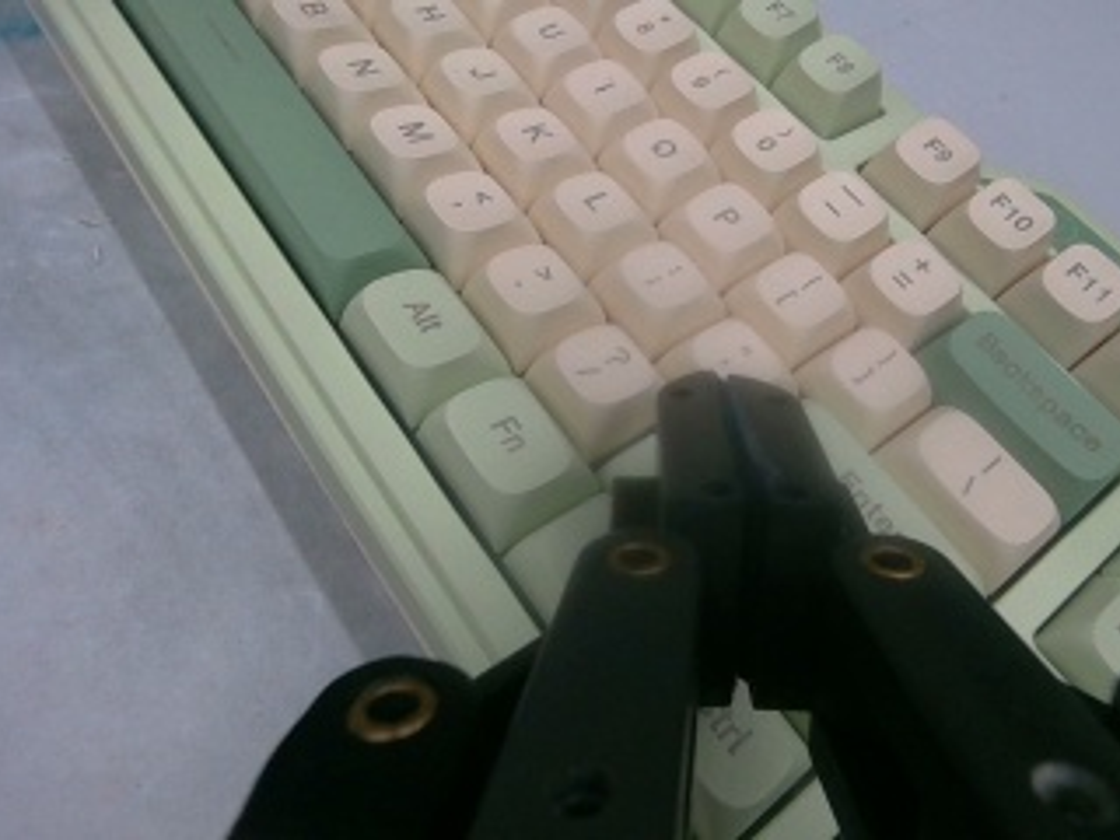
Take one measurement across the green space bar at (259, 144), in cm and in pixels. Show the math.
Real span ≈ 1.7 cm
Edge pixels: (230, 166), (308, 107)
Span in pixels = √((308 − 230)² + (166 − 107)²) = 98 px
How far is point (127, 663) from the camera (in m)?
0.107
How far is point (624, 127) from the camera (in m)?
0.145
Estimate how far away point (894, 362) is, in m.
0.125
